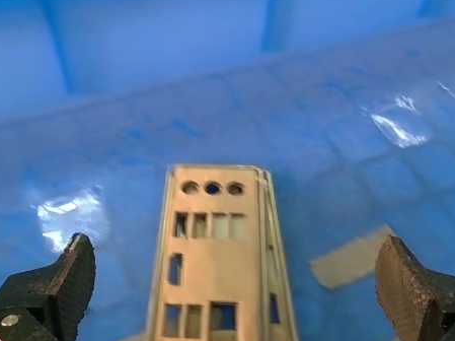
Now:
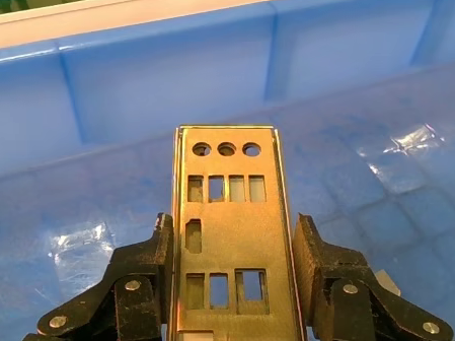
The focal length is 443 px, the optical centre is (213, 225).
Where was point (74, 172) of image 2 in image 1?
[60, 123]
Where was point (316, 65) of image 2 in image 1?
[318, 13]
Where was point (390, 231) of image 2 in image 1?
[395, 186]
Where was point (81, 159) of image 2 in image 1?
[67, 111]
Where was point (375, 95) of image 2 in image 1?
[380, 49]
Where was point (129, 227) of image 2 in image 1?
[117, 180]
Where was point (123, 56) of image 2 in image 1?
out of view
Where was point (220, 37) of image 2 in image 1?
out of view
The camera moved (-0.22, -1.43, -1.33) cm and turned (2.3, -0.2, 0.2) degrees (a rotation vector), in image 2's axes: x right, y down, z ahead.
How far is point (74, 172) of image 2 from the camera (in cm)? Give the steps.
In image 1: (60, 123)
Lens distortion: small
Without the rotation = (60, 123) rotated by (-2.3, 0.2, -0.2) degrees = (63, 142)
Parallax in y = 142 - 172 = -30 px
Pixels from centre = 142 - 225 = -83 px
Depth = (focal length * move down - pixels from centre * move ahead) / parallax = (443 * (-1.43) - (-83) * (-1.33)) / (-30) = (-633.49 - 110.39) / (-30) = -743.88 / (-30) = 24.8 cm
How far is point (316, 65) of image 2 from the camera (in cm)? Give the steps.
In image 1: (318, 13)
Lens distortion: small
Without the rotation = (318, 13) rotated by (-2.3, 0.2, -0.2) degrees = (317, 34)
Parallax in y = 34 - 65 = -31 px
Pixels from centre = 34 - 225 = -191 px
Depth = (focal length * move down - pixels from centre * move ahead) / parallax = (443 * (-1.43) - (-191) * (-1.33)) / (-31) = (-633.49 - 254.03) / (-31) = -887.52 / (-31) = 28.6 cm
